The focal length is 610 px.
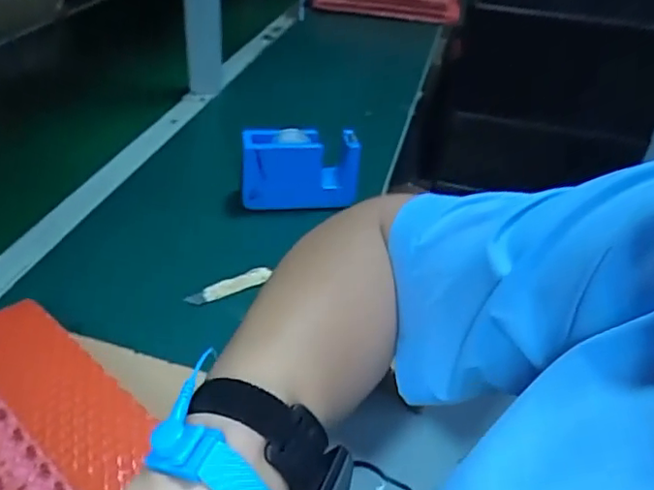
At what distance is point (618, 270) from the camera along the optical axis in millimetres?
269

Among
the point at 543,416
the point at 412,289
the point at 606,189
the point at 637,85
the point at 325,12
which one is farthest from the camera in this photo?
the point at 637,85

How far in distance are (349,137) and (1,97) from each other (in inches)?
22.81

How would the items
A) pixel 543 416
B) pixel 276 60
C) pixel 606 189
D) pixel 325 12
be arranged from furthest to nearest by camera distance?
pixel 325 12 > pixel 276 60 > pixel 606 189 > pixel 543 416

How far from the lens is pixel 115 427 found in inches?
15.03

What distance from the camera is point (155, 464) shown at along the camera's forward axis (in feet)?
0.874

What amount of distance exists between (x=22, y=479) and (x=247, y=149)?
39.3 centimetres

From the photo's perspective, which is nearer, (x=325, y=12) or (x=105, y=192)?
(x=105, y=192)

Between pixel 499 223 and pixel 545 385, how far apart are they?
0.099 metres

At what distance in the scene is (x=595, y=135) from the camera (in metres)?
1.775

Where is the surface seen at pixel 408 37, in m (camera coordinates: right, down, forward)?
(0.175, -0.449, 1.325)

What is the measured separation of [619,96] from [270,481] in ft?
5.679

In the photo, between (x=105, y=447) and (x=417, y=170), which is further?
(x=417, y=170)

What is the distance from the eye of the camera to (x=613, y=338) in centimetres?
25.5

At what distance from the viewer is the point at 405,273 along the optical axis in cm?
36.0

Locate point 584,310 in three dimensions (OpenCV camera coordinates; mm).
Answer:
(115, 29, 280)

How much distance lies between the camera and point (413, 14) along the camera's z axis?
1341 millimetres

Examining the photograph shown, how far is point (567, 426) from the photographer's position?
0.835ft

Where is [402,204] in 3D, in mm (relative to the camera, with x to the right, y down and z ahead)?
(47, -25, 387)

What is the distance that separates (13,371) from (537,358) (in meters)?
0.348

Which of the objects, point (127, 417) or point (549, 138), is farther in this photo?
point (549, 138)

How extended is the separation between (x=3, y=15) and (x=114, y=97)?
351mm

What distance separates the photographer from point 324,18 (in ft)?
4.439
